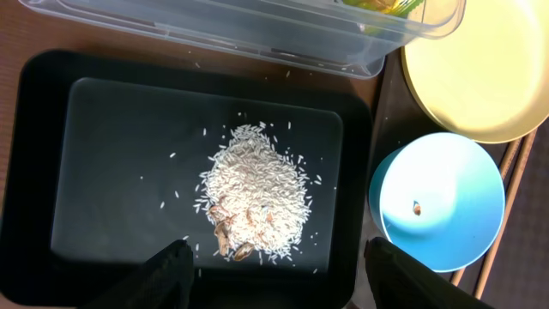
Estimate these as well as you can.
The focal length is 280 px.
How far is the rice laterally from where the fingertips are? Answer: 0.7 inches left.
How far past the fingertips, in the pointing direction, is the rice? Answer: 5.7 inches.
